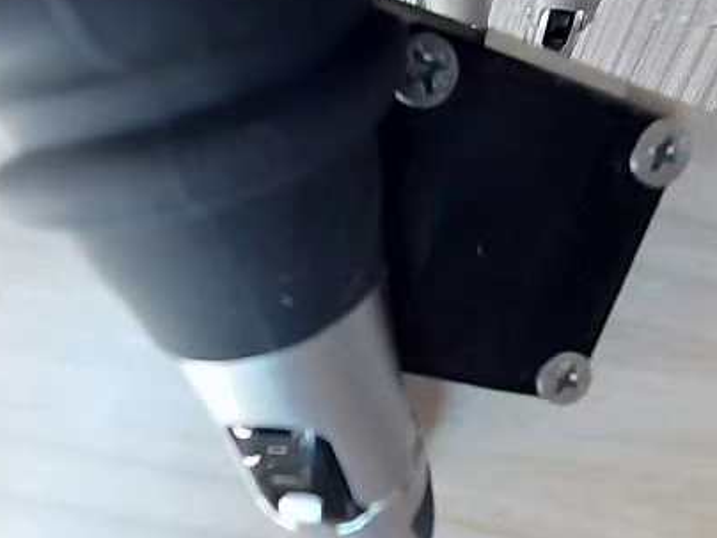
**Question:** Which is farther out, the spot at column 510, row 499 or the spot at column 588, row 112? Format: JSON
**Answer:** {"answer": "spot at column 510, row 499"}

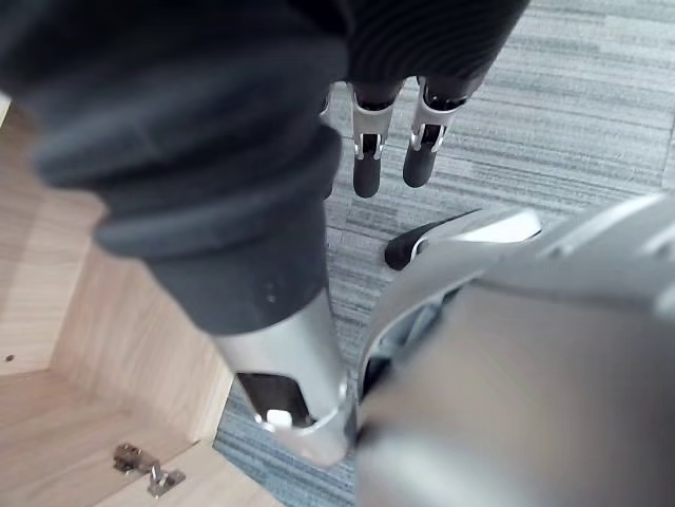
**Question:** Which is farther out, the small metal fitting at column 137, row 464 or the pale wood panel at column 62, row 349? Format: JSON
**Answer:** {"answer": "pale wood panel"}

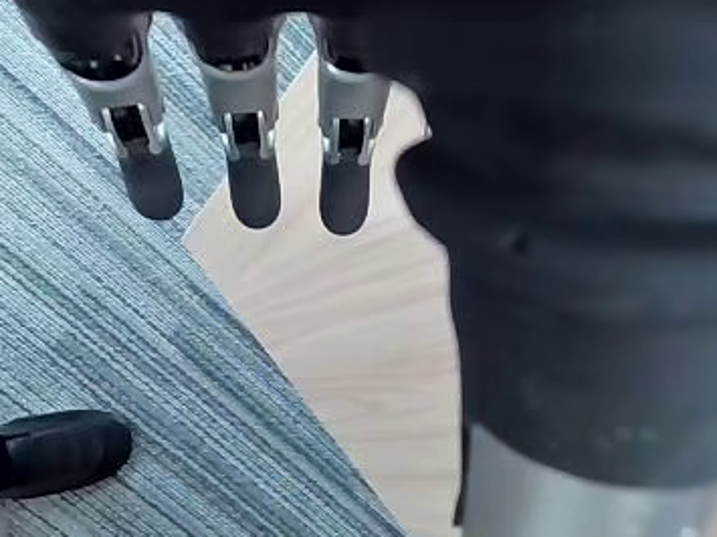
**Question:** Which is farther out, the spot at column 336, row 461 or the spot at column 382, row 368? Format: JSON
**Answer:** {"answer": "spot at column 336, row 461"}

